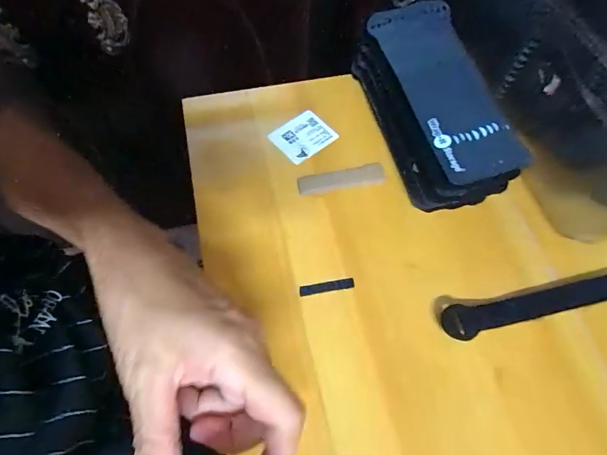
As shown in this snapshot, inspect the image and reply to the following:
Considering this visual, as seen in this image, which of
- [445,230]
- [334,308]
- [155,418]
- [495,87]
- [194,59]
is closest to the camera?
[155,418]

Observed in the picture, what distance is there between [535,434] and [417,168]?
0.232m

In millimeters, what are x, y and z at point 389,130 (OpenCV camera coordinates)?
(85, -95, 376)

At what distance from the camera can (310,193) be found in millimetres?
371

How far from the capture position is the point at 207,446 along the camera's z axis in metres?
0.192

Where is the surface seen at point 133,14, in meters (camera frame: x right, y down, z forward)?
(-0.196, -0.246, 0.436)

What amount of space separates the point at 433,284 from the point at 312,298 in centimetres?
10.7

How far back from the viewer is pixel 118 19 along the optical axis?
437 mm

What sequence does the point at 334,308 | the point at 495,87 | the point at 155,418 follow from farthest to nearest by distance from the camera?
the point at 495,87
the point at 334,308
the point at 155,418

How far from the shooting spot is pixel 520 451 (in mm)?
277

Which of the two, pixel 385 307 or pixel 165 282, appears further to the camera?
pixel 385 307

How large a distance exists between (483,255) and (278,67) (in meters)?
0.355

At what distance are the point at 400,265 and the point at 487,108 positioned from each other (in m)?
0.200

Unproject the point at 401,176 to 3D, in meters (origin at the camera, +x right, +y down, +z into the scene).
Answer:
(0.097, -0.050, 0.380)

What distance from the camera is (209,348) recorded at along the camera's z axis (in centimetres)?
17.1

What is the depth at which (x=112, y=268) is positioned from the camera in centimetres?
18.8

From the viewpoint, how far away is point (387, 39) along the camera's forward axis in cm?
39.6

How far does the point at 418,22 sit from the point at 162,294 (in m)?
0.370

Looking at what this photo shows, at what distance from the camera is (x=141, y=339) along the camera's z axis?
0.573ft

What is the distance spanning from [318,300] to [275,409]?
15.5 cm

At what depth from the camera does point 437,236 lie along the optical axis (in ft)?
1.156

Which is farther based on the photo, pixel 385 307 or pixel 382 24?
pixel 382 24

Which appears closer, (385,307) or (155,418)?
(155,418)
